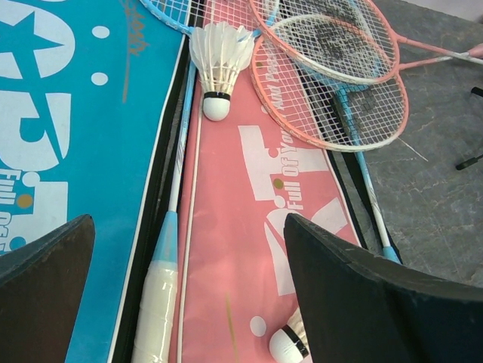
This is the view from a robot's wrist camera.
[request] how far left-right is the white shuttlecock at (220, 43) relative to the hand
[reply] right: 2.8 centimetres
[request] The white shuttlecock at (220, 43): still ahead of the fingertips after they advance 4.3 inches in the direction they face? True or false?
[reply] true
